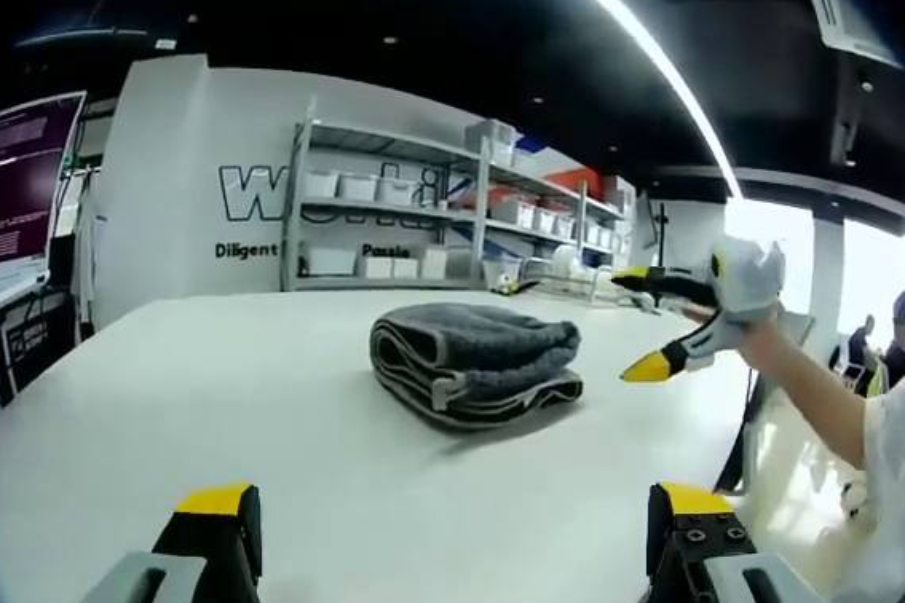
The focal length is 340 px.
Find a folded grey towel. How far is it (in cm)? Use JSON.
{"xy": [474, 364], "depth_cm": 25.9}
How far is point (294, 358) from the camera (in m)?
0.408
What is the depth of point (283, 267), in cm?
243.8
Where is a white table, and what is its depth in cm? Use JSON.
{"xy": [174, 423], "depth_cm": 20.7}
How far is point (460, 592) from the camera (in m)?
0.118
